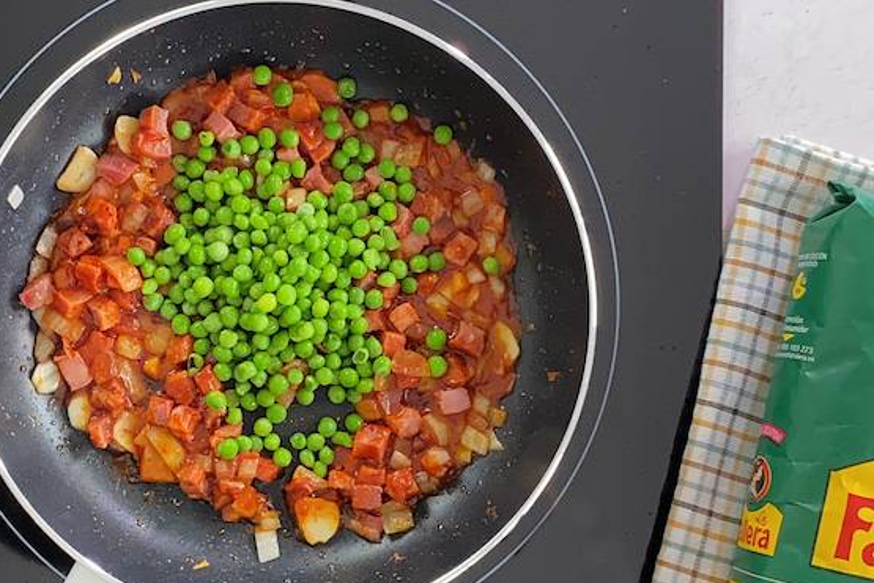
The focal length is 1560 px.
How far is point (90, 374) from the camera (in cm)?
61.8
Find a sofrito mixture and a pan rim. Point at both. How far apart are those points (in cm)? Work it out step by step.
Sofrito mixture: pixel (281, 303), depth ≈ 60.4 cm
Pan rim: pixel (536, 141), depth ≈ 58.6 cm
Difference in the image plane ≈ 11.3 cm
Depth difference = 60.4 - 58.6 = 1.8 cm
Distance = √(difference in the image plane² + depth difference²) = √(11.3² + 1.8²) = 11.4 cm
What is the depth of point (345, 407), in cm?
62.9
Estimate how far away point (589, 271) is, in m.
0.581
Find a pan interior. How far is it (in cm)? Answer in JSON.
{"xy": [181, 525], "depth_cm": 62.2}
